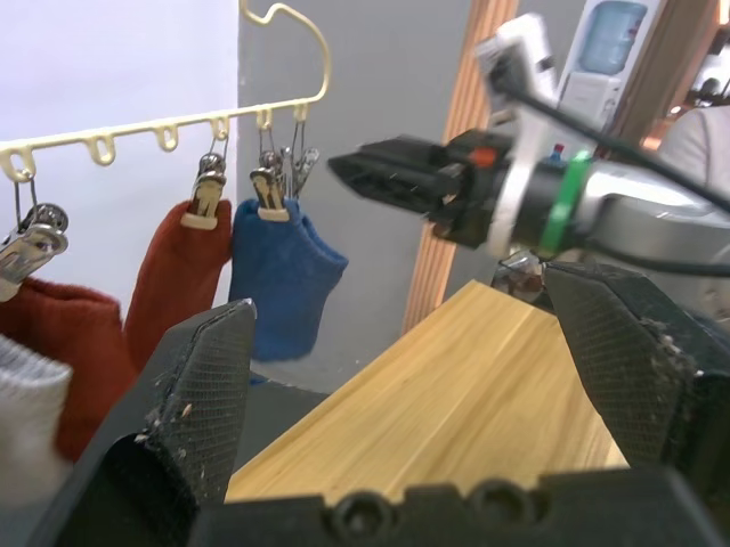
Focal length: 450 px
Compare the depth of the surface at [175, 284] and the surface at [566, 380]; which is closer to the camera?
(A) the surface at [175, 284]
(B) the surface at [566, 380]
A
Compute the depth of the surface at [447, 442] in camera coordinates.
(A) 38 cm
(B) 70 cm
A
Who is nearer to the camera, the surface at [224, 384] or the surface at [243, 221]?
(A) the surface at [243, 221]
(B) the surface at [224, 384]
B
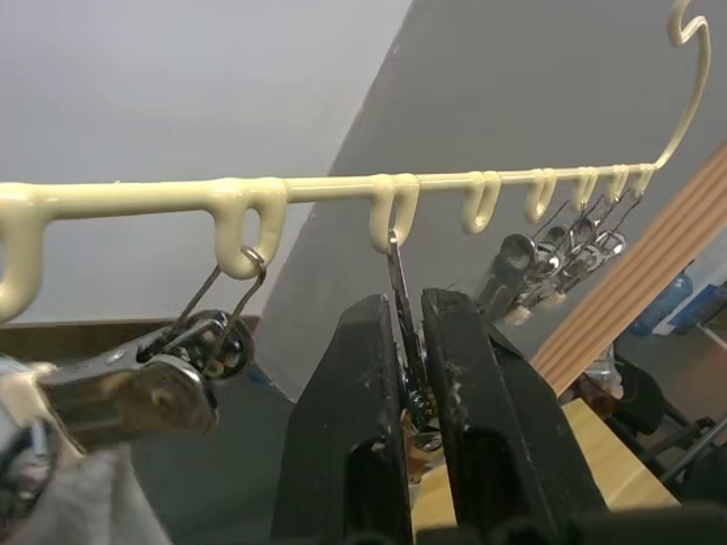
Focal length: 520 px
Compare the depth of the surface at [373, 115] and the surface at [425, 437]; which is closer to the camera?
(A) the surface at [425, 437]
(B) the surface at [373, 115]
A
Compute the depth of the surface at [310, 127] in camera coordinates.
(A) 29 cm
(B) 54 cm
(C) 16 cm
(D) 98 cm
D
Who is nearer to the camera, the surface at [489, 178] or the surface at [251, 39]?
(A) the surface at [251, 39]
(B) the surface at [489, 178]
B
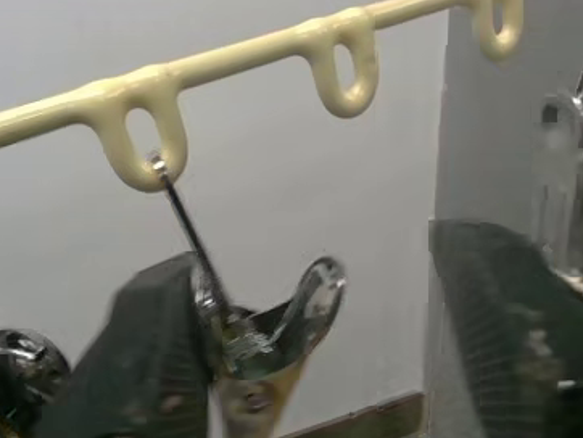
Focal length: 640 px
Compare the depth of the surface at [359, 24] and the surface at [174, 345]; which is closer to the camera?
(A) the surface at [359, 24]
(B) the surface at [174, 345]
B
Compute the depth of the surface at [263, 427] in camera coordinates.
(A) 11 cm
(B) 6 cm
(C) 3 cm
A
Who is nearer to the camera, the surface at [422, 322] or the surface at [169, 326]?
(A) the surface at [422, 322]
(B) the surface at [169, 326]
B
